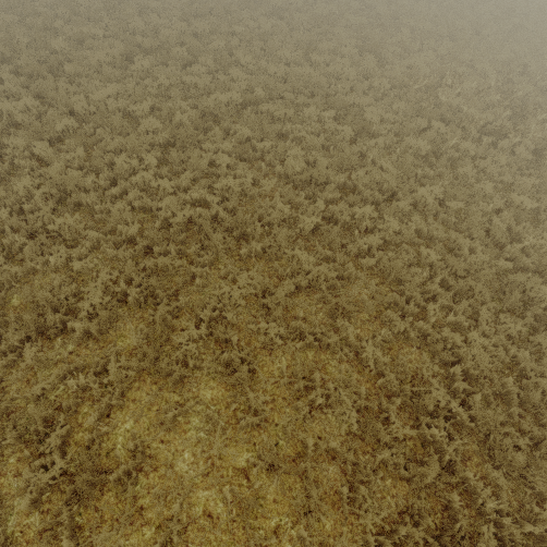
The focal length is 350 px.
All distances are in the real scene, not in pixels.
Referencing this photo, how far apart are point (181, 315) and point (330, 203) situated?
4738 mm

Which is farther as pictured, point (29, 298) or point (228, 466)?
point (29, 298)

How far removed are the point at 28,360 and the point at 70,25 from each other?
13.8 meters

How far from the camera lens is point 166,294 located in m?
6.91

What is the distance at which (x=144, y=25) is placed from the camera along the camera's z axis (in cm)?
1313

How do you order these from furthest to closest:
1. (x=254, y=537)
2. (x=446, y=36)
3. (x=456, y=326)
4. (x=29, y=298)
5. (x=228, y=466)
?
1. (x=446, y=36)
2. (x=456, y=326)
3. (x=29, y=298)
4. (x=228, y=466)
5. (x=254, y=537)

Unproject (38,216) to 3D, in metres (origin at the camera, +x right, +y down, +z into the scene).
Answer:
(-5.38, -1.34, 7.92)

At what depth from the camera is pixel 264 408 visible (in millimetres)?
5759

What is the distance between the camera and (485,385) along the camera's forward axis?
20.9 feet

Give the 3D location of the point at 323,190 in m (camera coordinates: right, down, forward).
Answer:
(1.30, -2.22, 9.00)

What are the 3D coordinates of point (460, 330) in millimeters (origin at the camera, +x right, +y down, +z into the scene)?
(3866, 1153, 7333)

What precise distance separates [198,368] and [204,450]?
1280mm

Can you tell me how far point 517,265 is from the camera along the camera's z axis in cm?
832

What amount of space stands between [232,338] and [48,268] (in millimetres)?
4030

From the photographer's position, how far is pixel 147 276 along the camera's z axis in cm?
694

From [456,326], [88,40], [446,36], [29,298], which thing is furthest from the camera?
[446,36]

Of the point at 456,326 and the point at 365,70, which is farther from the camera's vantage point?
the point at 365,70

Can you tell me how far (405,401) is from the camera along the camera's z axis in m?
6.34

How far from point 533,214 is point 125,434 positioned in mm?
10893

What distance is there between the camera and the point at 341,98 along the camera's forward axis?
11860 millimetres

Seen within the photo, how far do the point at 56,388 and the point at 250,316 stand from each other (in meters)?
3.47

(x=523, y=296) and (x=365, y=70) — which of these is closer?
(x=523, y=296)

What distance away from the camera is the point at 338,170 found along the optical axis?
981 cm
